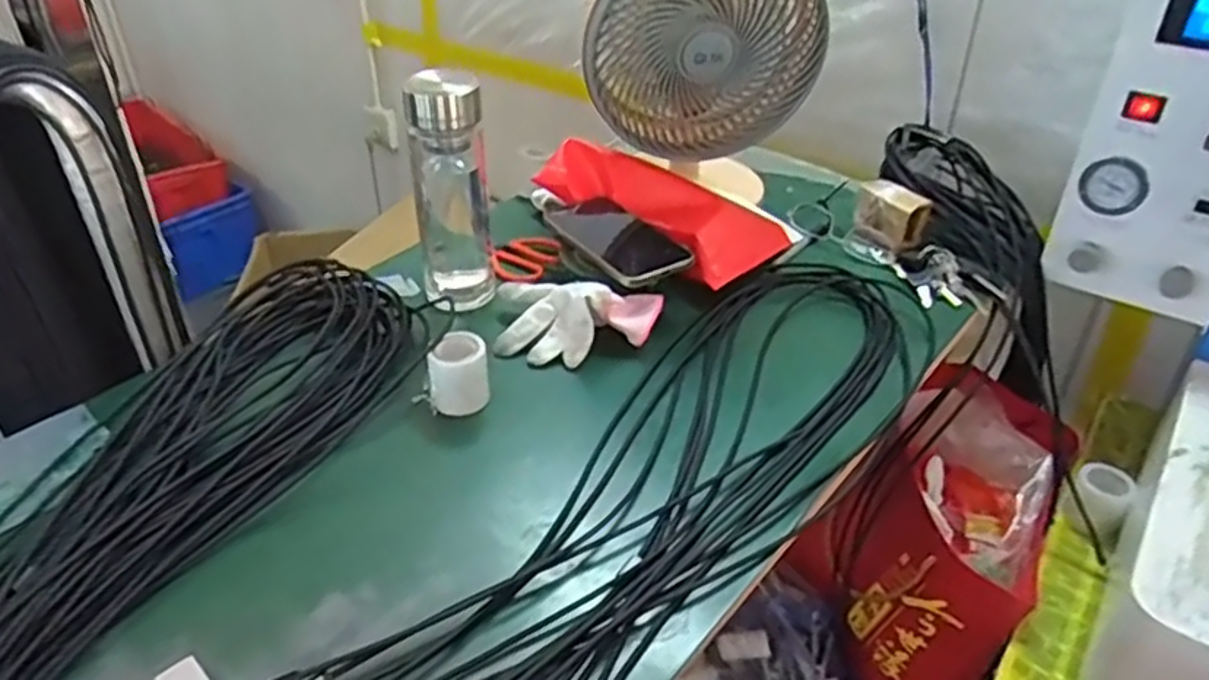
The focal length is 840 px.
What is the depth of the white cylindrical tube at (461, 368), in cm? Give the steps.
Edges: (458, 330), (458, 417)
Actual size ≈ 6.9 cm
Size in the image = 417 - 330 = 87 px
Depth = focal length · actual size / size in the image = 840 · 6.9 / 87 = 66.6 cm
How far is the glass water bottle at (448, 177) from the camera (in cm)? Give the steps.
Edges: (439, 69), (459, 313)
Actual size ≈ 21.8 cm
Size in the image = √((459 - 439)² + (313 - 69)²) = 245 px
Depth = focal length · actual size / size in the image = 840 · 21.8 / 245 = 74.7 cm
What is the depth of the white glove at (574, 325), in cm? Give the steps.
Edges: (497, 293), (663, 307)
Actual size ≈ 14.6 cm
Size in the image = √((663 - 497)² + (307 - 293)²) = 167 px
Depth = focal length · actual size / size in the image = 840 · 14.6 / 167 = 73.4 cm
